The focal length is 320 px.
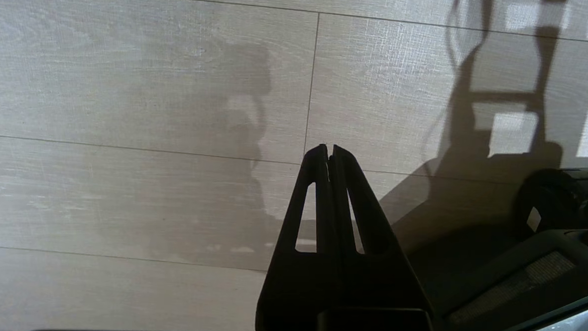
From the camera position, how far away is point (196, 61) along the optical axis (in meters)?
0.409

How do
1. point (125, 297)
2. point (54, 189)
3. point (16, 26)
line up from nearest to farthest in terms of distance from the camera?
point (16, 26)
point (54, 189)
point (125, 297)

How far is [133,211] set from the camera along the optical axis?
502 millimetres

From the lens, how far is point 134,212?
0.502m

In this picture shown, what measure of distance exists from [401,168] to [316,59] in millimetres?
191

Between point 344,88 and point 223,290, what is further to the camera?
point 223,290

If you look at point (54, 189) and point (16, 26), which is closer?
point (16, 26)

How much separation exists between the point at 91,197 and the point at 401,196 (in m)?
0.466

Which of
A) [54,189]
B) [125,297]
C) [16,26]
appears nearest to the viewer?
[16,26]

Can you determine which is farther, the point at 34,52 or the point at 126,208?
the point at 126,208

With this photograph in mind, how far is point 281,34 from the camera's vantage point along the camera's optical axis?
0.392 m

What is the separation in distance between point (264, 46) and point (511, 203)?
41.8 centimetres

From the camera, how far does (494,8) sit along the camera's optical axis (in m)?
0.370

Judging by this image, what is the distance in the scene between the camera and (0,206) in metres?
0.509

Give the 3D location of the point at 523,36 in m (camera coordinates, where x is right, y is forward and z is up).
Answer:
(0.275, 0.380, 0.154)

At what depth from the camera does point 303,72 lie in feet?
1.339

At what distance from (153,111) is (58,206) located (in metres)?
0.233

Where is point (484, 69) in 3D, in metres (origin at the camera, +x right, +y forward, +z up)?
(0.238, 0.398, 0.119)

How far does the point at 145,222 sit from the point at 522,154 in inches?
22.15

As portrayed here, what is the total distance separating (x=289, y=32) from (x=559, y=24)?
1.043 feet

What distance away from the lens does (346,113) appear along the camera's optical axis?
0.427 m

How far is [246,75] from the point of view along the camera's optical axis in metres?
0.413

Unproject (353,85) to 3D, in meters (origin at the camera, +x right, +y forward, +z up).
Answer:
(0.077, 0.412, 0.102)
